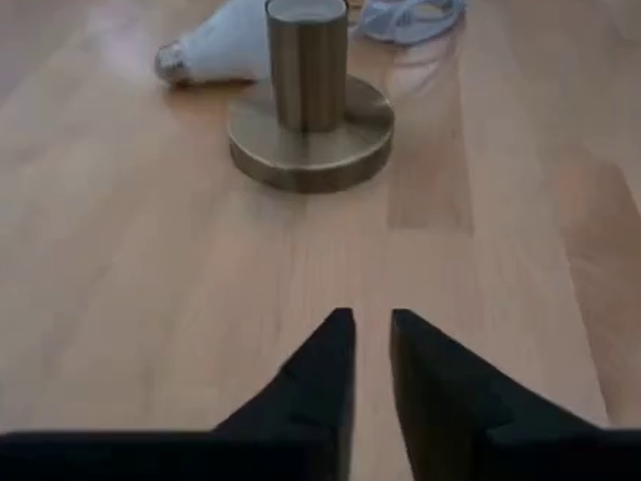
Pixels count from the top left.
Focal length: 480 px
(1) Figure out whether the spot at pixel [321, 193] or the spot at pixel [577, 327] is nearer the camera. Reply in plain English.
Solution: It's the spot at pixel [577, 327].
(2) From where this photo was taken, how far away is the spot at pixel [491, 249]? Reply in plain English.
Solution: 9.3 inches or so.
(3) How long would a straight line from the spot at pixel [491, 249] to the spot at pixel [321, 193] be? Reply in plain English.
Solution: They're about 3.7 inches apart.
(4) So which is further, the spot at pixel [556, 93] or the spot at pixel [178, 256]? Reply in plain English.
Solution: The spot at pixel [556, 93] is more distant.
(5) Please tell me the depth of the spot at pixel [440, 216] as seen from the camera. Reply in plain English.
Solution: About 9.9 inches from the camera.
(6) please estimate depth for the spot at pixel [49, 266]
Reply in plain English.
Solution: It's roughly 9.1 inches from the lens.
